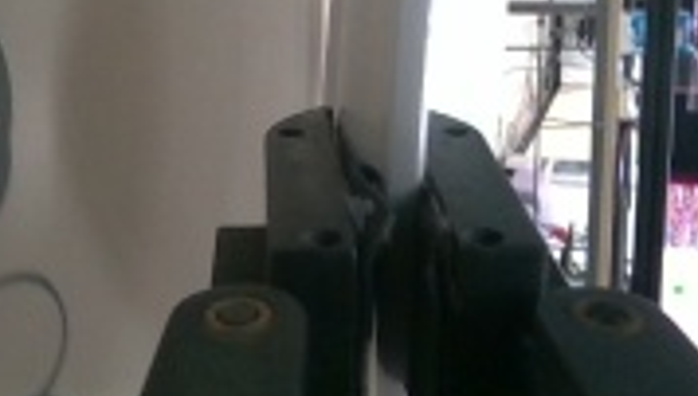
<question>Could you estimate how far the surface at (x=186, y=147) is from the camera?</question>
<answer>18.1 cm</answer>
